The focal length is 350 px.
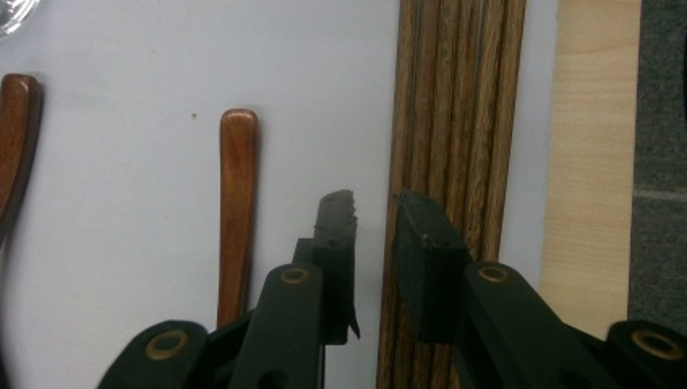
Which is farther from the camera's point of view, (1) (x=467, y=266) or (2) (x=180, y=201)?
(2) (x=180, y=201)

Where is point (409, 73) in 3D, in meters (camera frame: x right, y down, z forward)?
(0.025, -0.046, 0.134)

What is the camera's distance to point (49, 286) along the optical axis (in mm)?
152

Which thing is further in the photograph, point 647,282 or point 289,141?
point 647,282

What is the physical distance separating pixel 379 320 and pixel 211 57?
129 millimetres

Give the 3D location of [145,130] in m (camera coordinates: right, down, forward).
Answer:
(-0.086, -0.028, 0.152)

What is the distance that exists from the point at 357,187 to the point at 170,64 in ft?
0.322

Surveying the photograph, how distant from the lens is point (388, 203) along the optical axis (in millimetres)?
136

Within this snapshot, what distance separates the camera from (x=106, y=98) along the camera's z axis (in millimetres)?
155

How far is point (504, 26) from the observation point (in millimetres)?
130

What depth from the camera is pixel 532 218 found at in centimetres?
12.9

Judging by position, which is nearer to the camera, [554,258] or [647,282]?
[554,258]

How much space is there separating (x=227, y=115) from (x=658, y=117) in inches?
36.92

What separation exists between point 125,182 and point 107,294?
0.048 m

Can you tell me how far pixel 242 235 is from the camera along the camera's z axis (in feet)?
0.448

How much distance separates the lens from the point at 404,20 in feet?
0.450

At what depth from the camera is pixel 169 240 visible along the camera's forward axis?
146 millimetres
